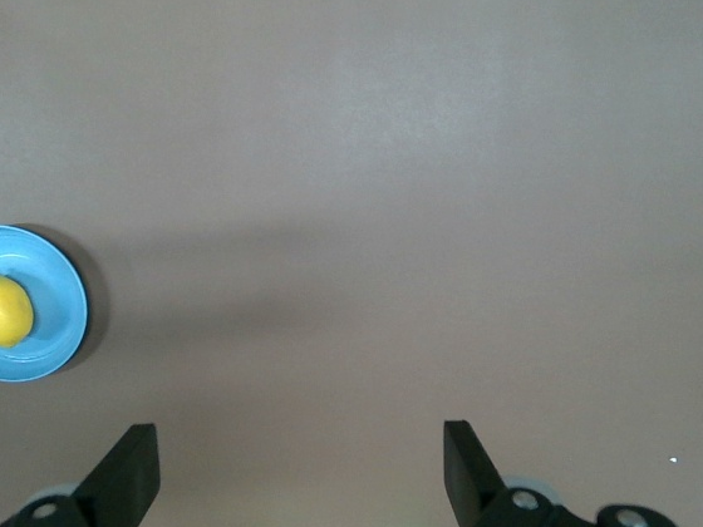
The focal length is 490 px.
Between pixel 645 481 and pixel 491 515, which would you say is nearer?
pixel 491 515

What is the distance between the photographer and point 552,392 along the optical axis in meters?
0.655

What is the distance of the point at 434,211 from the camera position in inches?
23.56

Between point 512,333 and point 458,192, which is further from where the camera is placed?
point 512,333

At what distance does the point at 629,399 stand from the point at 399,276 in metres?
0.357

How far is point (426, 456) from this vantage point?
0.666 m

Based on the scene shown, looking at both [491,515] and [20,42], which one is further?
[20,42]

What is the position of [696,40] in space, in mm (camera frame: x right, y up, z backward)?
(403, 261, -572)

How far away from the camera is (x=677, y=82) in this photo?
58.1 centimetres

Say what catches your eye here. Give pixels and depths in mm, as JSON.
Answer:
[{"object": "blue plate", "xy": [57, 286], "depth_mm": 584}, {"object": "lemon", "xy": [0, 310], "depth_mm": 538}]

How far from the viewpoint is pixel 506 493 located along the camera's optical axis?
11.1 centimetres

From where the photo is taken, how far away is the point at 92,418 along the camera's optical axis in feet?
2.075

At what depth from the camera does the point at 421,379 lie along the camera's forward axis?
0.643 m

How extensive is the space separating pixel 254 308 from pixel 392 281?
0.177m

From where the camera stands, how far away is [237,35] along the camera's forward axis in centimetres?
54.7

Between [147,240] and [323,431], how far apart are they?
336 millimetres

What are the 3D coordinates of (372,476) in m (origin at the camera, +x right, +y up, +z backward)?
(0.028, -0.290, -0.668)

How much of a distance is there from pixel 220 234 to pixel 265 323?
0.126m
